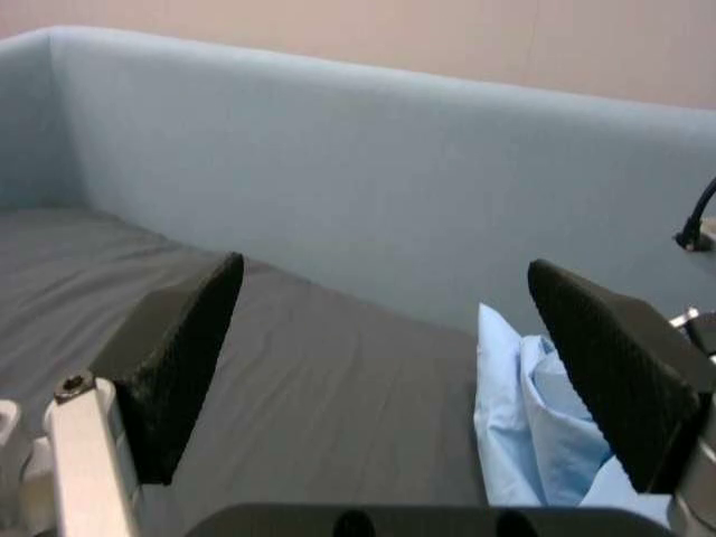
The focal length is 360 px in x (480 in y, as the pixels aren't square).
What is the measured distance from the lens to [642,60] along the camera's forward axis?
695mm

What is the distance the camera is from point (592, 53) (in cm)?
71.6

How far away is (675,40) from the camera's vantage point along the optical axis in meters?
0.673

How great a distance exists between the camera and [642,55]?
2.274 feet
